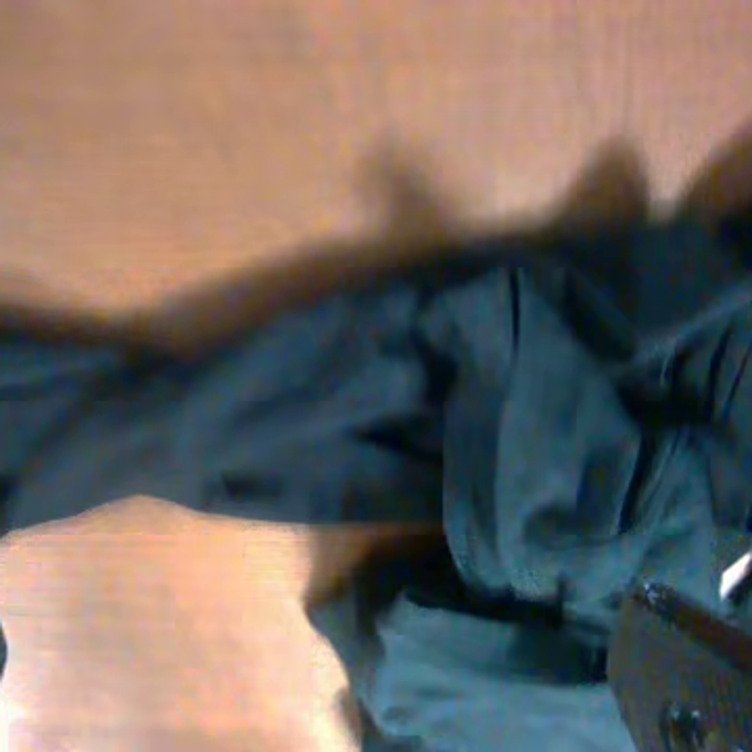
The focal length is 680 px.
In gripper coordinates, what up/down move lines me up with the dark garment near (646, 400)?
You'd move 5.0 centimeters down.
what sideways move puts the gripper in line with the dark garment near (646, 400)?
Looks like 13.5 centimeters right.
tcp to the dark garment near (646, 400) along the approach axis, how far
16.9 centimeters in the pointing direction.
